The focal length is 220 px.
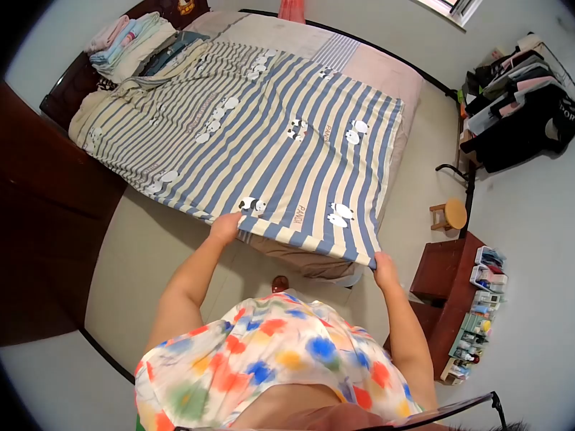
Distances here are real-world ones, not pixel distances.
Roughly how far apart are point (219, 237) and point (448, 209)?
1.447 metres

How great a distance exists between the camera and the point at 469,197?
1.469 m

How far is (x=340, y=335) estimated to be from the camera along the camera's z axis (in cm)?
31.7

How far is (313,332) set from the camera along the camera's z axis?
0.997 ft

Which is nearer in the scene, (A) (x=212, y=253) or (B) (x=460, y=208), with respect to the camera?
(A) (x=212, y=253)

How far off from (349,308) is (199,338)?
1331 mm

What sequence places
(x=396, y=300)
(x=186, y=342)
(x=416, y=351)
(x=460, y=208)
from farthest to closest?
1. (x=460, y=208)
2. (x=396, y=300)
3. (x=416, y=351)
4. (x=186, y=342)

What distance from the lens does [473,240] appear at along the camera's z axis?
979mm

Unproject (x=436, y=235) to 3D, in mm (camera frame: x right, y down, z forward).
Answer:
(1158, 153, 1430)

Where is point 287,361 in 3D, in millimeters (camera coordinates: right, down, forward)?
(-4, 189, 242)

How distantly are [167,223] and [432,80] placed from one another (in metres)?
2.790

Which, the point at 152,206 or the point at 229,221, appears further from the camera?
the point at 152,206

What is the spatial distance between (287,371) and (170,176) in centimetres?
90.1

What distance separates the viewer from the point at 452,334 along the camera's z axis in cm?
87.5

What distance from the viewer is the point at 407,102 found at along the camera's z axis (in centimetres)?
123.8

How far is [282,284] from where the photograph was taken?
133.6cm

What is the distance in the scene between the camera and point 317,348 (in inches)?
11.06

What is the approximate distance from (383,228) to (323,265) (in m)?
0.612

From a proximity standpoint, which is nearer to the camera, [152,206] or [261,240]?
[261,240]

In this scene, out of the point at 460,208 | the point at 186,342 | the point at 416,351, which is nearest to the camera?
the point at 186,342

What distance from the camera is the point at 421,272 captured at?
4.331 ft

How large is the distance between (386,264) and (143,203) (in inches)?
58.68

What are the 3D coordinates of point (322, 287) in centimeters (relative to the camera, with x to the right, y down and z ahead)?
(23.4, 50.1, 145.8)
